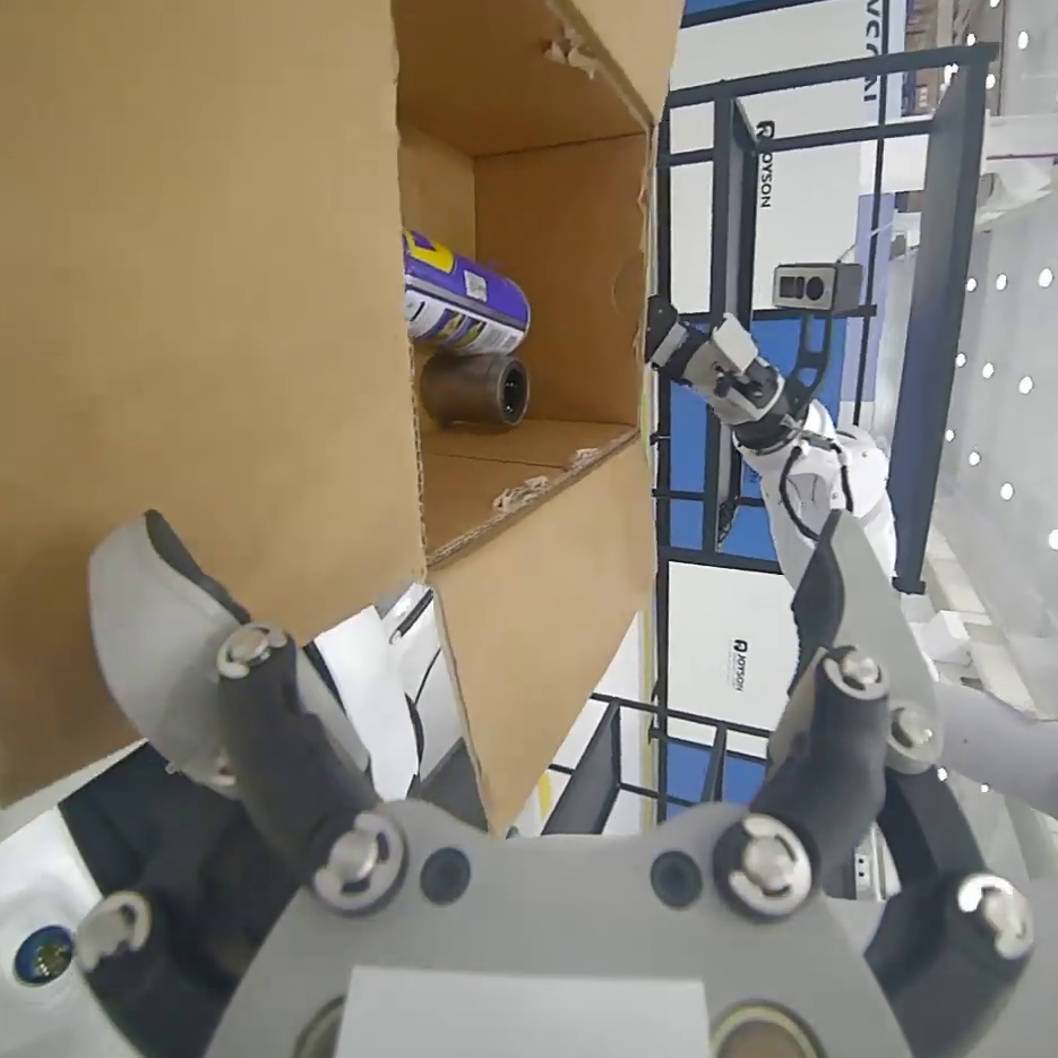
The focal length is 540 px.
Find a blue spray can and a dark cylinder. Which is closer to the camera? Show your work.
Blue spray can: pixel (458, 292), depth ≈ 34.3 cm
Dark cylinder: pixel (473, 394), depth ≈ 40.9 cm
Depths: 34.3 < 40.9
Closer: blue spray can
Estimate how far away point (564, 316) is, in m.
0.449
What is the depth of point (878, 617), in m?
0.099
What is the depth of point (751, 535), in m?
3.192
